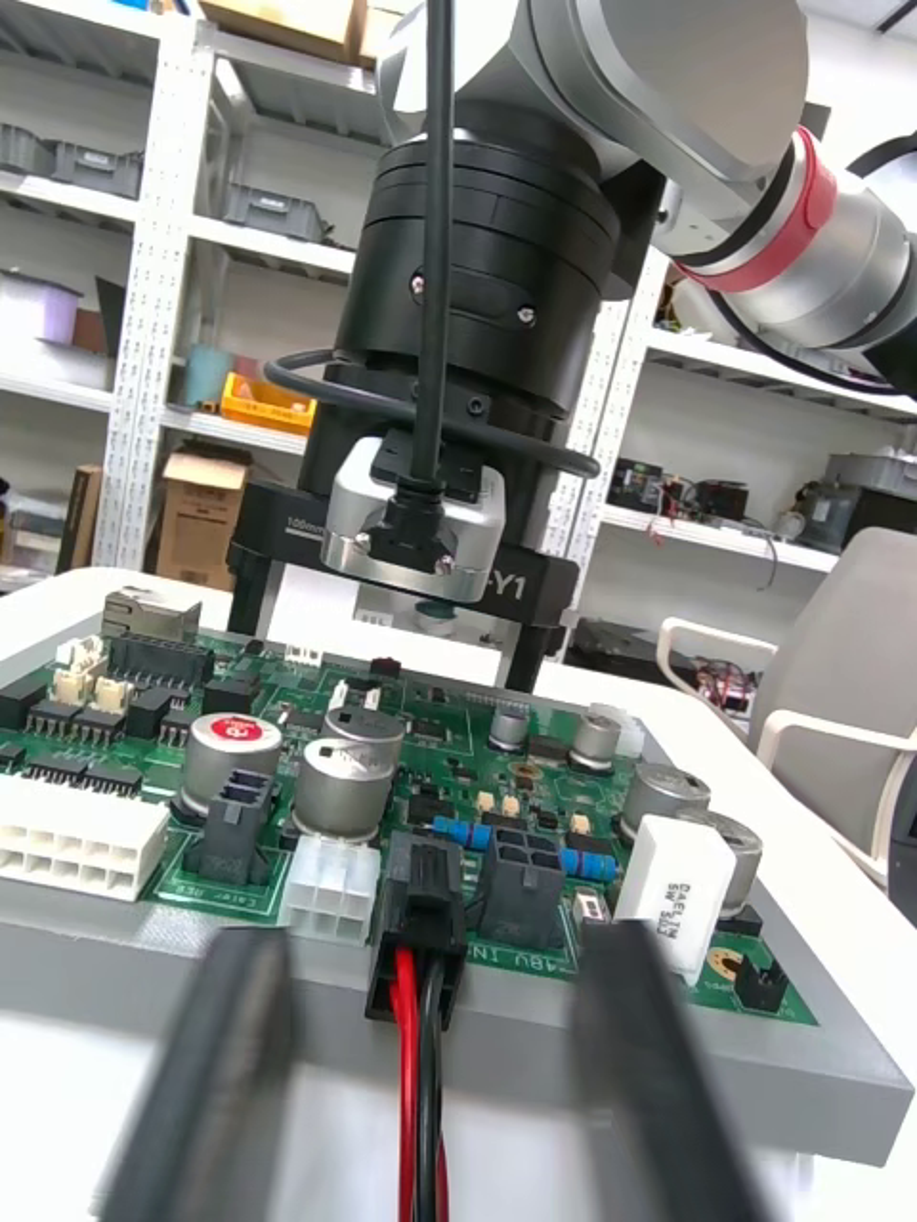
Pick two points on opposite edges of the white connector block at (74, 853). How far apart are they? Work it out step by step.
Physical span ~ 1.6 cm
Edge pixels: (67, 891), (86, 793)
Apparent span = sqrt((86 - 67)**2 + (891 - 793)**2) = 100 px
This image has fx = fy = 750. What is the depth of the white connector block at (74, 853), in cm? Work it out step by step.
Depth = focal length * physical span / apparent span = 750 * 1.6 / 100 = 12.0 cm
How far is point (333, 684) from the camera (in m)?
0.24
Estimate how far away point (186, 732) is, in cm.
17.7
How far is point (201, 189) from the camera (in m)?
2.18
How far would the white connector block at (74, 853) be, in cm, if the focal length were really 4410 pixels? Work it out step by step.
Depth = focal length * physical span / apparent span = 4410 * 1.6 / 100 = 70.6 cm
